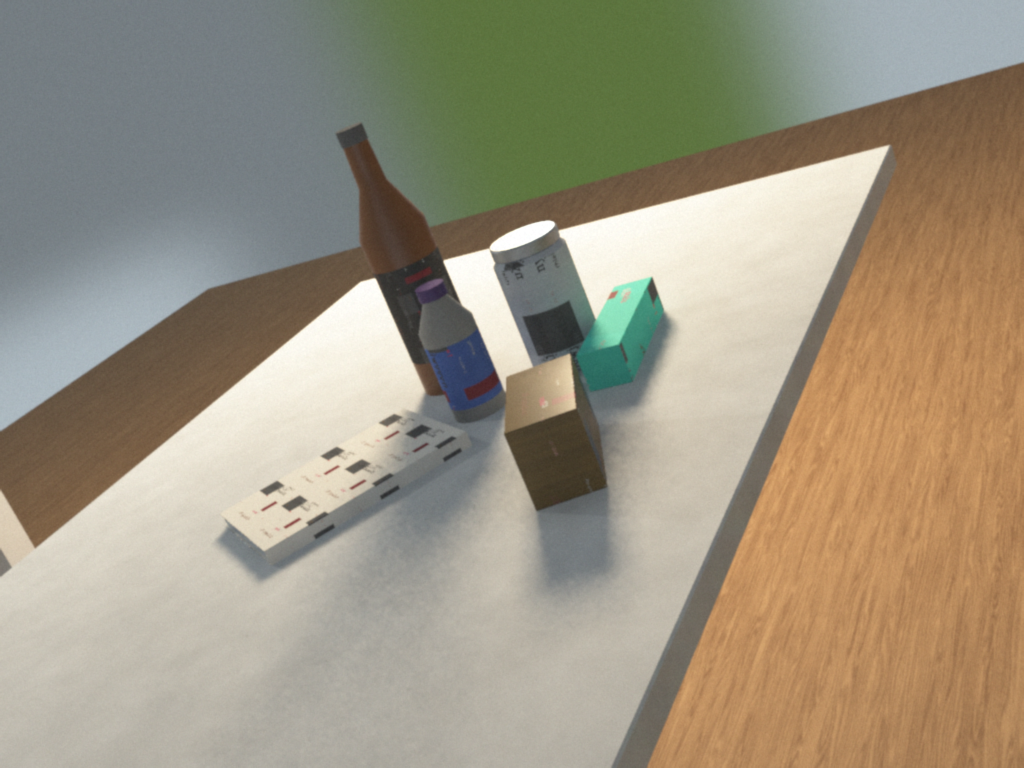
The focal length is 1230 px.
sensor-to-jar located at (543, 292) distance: 4.0 feet
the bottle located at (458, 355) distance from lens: 4.0 feet
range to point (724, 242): 4.8 feet
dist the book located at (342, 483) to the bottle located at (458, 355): 0.6 feet
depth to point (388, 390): 4.7 feet
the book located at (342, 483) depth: 3.9 feet
